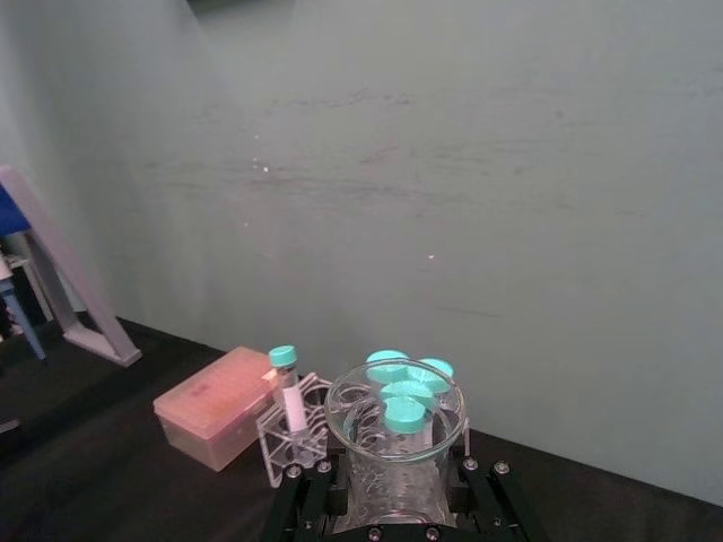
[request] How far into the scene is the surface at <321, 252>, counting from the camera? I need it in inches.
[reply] 32.5 inches
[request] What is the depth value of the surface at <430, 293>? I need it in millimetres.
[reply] 733 millimetres
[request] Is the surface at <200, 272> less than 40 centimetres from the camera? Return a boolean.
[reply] false
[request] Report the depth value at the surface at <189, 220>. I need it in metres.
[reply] 1.000 metres
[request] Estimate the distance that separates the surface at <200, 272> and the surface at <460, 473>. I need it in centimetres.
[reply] 101.1 centimetres
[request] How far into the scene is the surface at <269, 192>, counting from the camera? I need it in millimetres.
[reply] 835 millimetres
